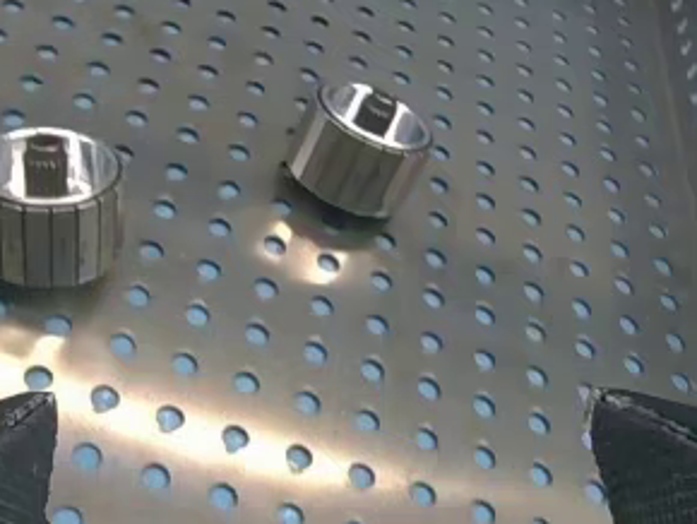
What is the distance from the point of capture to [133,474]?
19.4cm

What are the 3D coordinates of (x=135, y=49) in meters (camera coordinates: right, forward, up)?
(-0.065, 0.285, 0.065)

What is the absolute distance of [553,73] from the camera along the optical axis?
1.208 ft

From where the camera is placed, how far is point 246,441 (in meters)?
0.212

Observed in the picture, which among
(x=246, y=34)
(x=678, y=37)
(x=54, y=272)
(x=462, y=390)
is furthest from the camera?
(x=678, y=37)

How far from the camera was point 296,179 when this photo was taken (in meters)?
0.265

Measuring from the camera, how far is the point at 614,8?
0.420 meters

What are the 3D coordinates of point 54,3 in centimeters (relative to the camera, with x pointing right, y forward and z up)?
(-9.0, 28.4, 7.9)

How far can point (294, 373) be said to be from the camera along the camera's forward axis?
0.229 meters

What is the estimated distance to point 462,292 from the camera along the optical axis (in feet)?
0.894

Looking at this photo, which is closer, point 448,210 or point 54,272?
point 54,272

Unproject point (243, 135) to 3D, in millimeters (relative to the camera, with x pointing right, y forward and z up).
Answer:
(-31, 279, 37)

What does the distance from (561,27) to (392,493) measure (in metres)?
0.237

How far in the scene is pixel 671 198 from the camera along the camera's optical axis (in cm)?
34.6

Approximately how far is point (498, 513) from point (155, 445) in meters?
0.085

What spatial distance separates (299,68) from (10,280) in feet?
0.459

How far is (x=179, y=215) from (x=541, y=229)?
118mm

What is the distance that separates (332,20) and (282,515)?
0.625 ft

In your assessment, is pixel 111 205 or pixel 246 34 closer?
pixel 111 205

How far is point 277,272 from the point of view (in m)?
0.248

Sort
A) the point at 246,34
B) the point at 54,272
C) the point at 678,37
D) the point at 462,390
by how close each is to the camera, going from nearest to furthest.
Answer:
the point at 54,272
the point at 462,390
the point at 246,34
the point at 678,37
